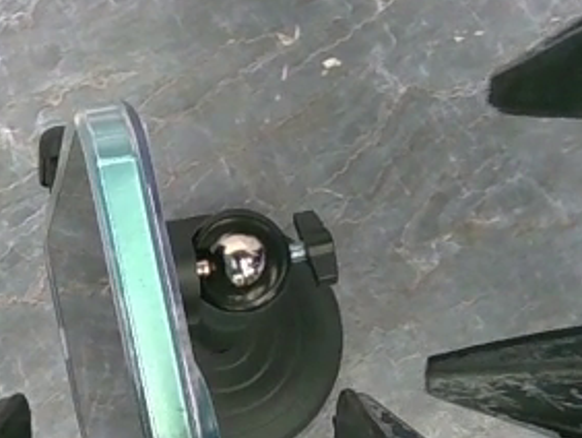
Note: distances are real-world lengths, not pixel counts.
Straight-line distance, the spot at pixel (267, 385) to the spot at pixel (192, 1): 19.4 cm.
The vector from the spot at pixel (302, 244) to the spot at pixel (450, 160) has a length of 20.4 cm.
Weighing the spot at pixel (358, 350) against the spot at pixel (302, 244) for camera distance, the nearer is the spot at pixel (302, 244).
Measured from the camera, the spot at pixel (570, 246) is 40.0 cm away.
